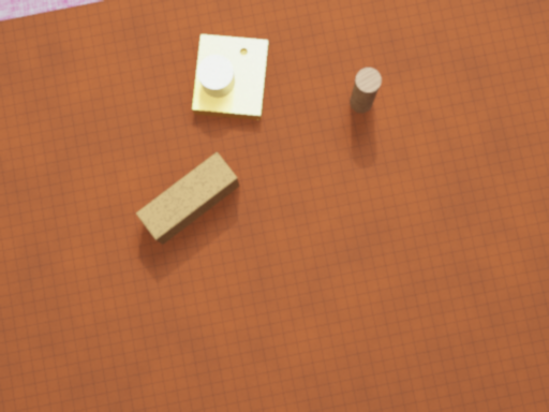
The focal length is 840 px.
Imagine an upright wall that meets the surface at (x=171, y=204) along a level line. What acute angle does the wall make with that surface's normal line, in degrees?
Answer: About 0 degrees.
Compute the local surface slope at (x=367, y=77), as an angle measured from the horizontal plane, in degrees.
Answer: About 0 degrees.
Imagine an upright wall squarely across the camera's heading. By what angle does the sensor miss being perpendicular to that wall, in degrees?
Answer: About 8 degrees.
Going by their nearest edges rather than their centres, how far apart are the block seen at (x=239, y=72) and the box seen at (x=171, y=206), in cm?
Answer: About 5.4 centimetres.
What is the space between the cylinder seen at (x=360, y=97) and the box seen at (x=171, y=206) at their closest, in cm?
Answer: About 16.3 centimetres.
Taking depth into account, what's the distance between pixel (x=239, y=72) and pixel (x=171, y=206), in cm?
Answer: About 18.3 centimetres.
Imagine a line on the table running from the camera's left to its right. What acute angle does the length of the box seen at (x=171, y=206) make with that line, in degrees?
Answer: About 38 degrees.
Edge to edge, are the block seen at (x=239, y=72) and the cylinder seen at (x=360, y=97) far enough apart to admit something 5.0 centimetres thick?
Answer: Yes.
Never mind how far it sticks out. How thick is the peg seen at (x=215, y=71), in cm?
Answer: About 4.0 centimetres.
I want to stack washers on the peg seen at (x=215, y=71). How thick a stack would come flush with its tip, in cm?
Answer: About 3.7 centimetres.
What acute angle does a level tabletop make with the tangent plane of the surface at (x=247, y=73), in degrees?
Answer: About 0 degrees.
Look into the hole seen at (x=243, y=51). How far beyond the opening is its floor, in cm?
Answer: About 0.9 centimetres.
